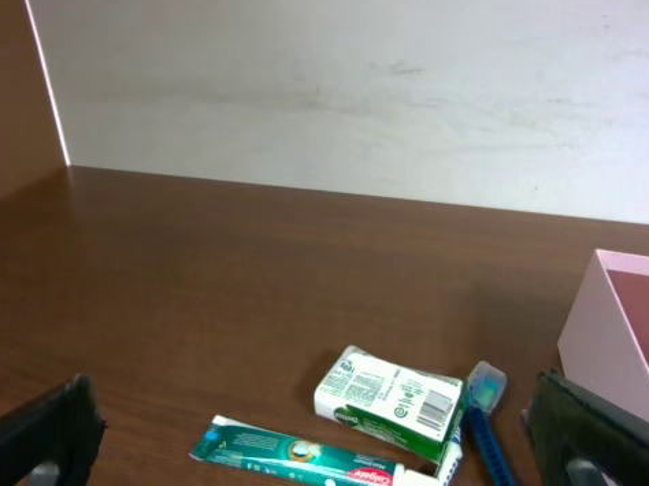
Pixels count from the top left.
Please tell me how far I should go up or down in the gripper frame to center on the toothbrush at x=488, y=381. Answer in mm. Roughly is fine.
In the gripper's frame, the vertical correction needed to align with the toothbrush at x=488, y=381 is 155 millimeters down.

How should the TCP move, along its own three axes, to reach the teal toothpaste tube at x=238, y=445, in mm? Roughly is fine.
Head 47 millimeters left, 158 millimeters down and 115 millimeters forward.

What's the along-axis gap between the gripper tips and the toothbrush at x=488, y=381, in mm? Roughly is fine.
Approx. 167 millimeters.

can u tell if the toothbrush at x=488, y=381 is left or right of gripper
My answer: right.

